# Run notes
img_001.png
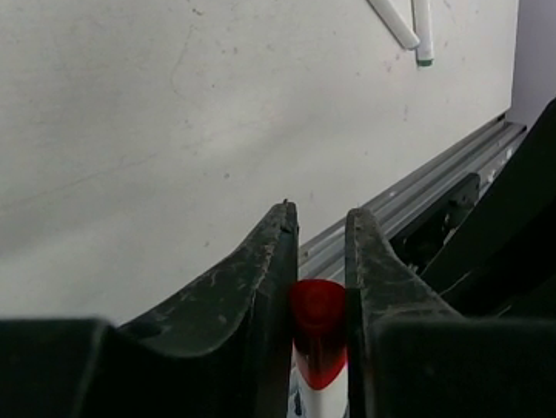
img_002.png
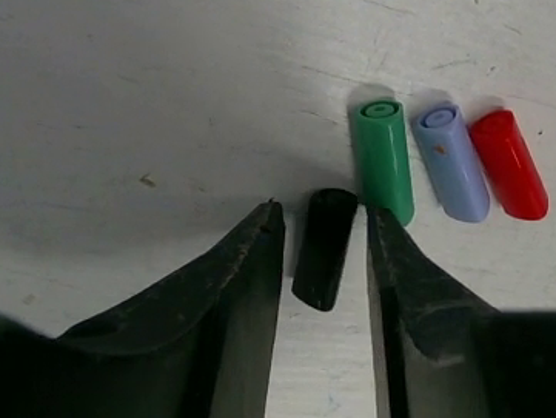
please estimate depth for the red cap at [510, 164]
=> Around 5.8 inches.
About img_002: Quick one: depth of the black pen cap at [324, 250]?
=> Close to 6.1 inches.
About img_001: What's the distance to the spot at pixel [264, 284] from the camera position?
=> I'd say 3.8 inches.
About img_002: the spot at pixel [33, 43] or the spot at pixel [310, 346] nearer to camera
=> Looks like the spot at pixel [33, 43].
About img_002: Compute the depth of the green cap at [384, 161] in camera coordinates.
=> Looks like 5.6 inches.
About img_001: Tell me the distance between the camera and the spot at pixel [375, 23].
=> Somewhere near 16.6 inches.
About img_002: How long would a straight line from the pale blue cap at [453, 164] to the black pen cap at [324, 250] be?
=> About 1.5 inches apart.
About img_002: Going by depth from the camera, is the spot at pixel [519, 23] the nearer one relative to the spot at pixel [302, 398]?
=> Yes
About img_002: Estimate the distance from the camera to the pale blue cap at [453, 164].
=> The camera is 5.7 inches from the pale blue cap at [453, 164].
